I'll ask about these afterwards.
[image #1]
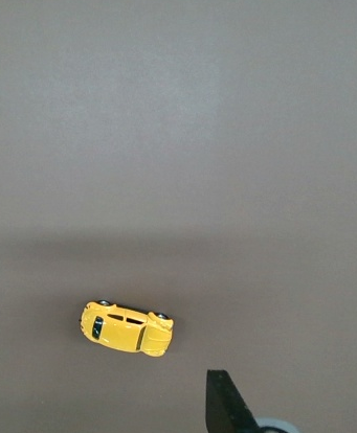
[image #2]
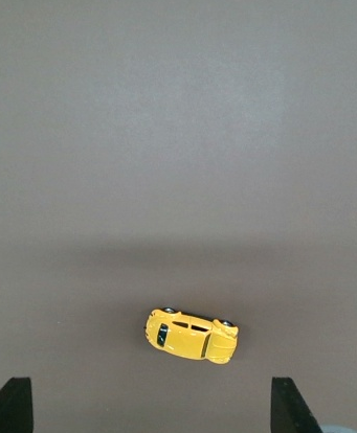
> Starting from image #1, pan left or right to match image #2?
left
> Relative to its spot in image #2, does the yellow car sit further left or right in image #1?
left
